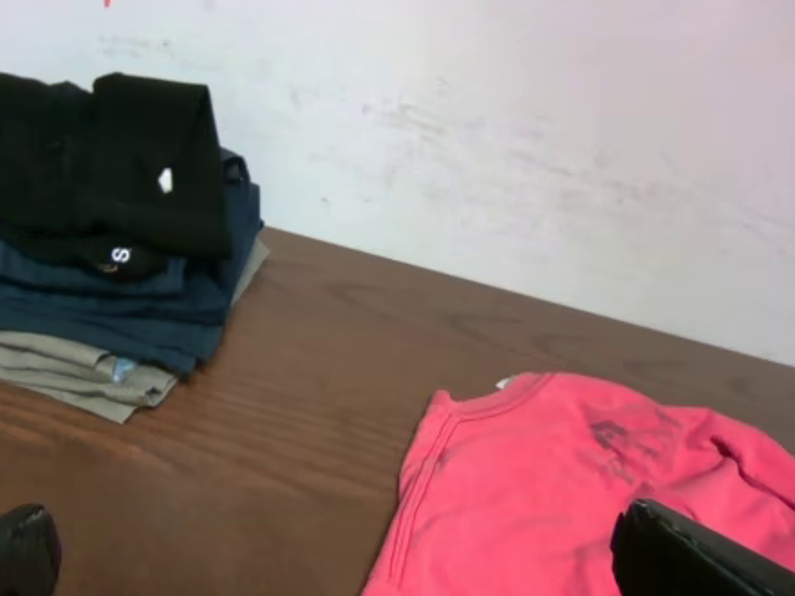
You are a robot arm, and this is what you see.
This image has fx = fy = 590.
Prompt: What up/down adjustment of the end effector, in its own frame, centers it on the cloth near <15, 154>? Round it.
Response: 0.01 m up

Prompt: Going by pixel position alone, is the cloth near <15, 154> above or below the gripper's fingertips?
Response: above

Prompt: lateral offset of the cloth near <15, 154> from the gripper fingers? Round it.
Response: 0.20 m to the left

